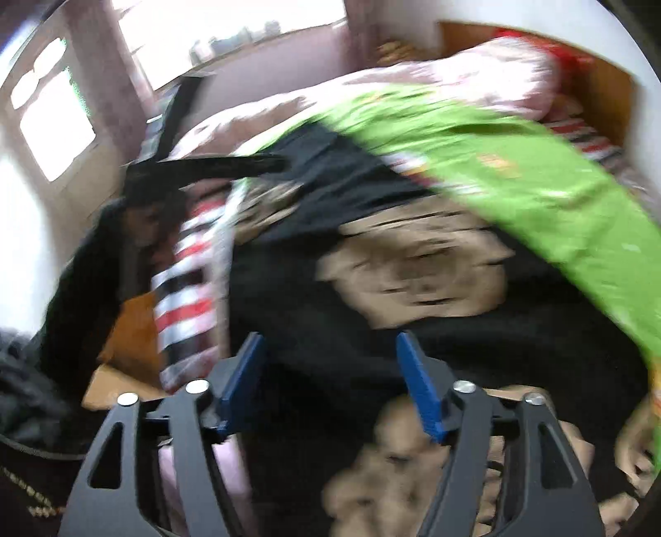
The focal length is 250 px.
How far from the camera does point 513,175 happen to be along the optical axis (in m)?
0.230

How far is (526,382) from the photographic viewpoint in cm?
11.5

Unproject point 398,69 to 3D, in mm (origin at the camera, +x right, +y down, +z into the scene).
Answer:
(316, -984, 916)

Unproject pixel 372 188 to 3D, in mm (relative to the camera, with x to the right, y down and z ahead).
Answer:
(36, -77, 225)

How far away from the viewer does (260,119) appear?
2.140 ft

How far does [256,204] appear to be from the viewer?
0.270m

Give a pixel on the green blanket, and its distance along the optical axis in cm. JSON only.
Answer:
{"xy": [516, 174], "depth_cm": 23.0}

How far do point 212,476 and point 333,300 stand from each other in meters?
0.148

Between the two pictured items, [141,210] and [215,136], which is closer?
[141,210]

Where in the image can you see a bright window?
(54, 128)

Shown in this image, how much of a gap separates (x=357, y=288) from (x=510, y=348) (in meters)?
0.116

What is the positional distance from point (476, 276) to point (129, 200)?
267 mm

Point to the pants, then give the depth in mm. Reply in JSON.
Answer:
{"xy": [326, 165], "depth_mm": 269}

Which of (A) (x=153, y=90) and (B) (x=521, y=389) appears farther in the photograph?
(A) (x=153, y=90)

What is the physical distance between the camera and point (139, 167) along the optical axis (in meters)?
0.144

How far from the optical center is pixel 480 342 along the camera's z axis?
14.1cm

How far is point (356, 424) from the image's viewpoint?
133 millimetres

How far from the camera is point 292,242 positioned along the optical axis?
0.221 metres

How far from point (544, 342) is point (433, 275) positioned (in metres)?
0.096

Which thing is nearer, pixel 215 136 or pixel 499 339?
pixel 499 339
